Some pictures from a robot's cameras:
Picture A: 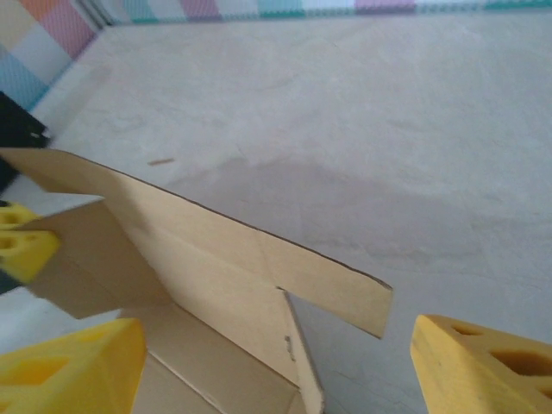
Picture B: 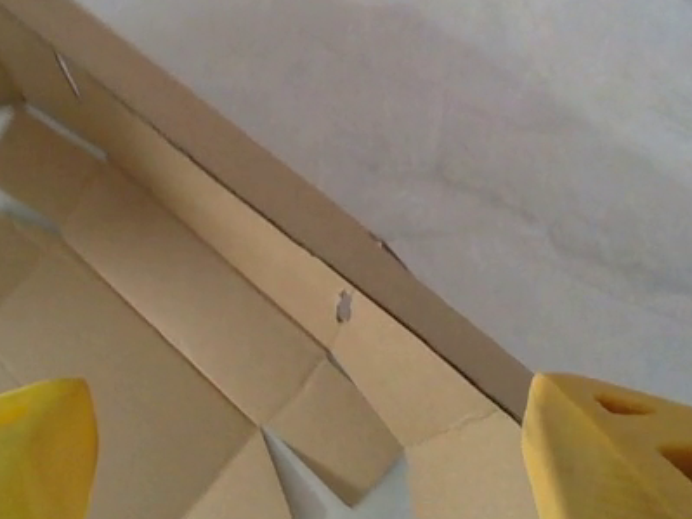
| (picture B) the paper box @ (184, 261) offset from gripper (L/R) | left 6.0 centimetres |
